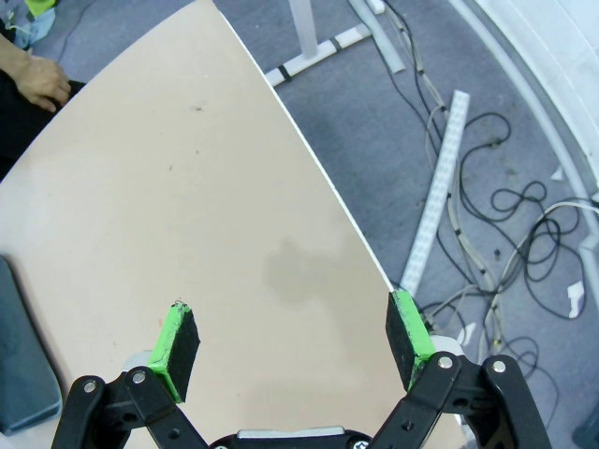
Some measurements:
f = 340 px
Operator: How far is the spot at (441, 147) from me, looking through this camera? Tell me briefly.
Robot: I'd estimate 0.981 meters.
Operator: Depth estimate for the spot at (190, 89), please. Tell me briefly.
Robot: 0.343 meters.
Operator: is the spot at (374, 161) further away than 2.3 meters from cam
Robot: No
Operator: From the viewpoint of this shot, is the spot at (22, 275) under 0.18 meters away?
Robot: No
Operator: Now find how far the spot at (224, 271) is from the spot at (374, 161). Tell me briefly.
Robot: 0.788 meters or so.
Operator: Judging from the image, how far is the spot at (58, 225) from the spot at (441, 147)? Tell me briefly.
Robot: roughly 1.004 meters
